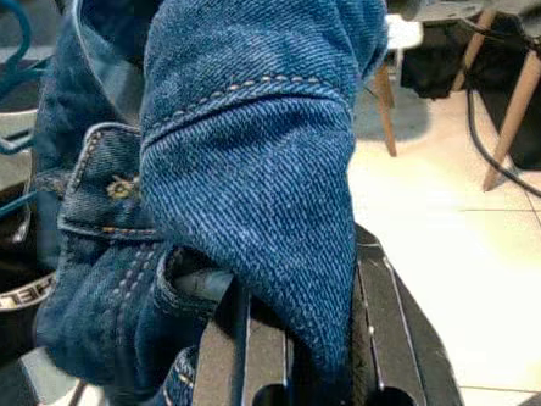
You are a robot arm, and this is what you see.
Tell me how far into the scene the denim at (271, 246) sits, measured from the camera.

Looks like 2.9 in.

I'm wondering how far the point at (373, 339) is from the denim at (271, 246).

About 0.8 in, straight-line.

3.5 in: is the point at (373, 390) farther than that from the camera? Yes or no?

No

Quick one: depth of the point at (221, 184)?

It's 3.2 in away.

